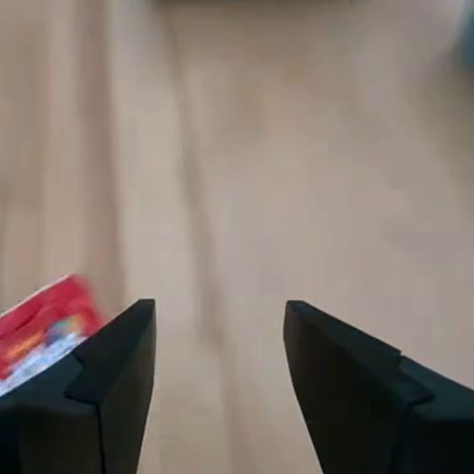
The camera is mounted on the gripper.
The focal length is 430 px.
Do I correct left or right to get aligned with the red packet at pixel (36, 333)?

Left.

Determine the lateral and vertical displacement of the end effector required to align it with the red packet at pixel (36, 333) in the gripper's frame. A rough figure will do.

Left 0.09 metres, down 0.06 metres.

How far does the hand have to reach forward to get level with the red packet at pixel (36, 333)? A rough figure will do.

About 0.09 metres.

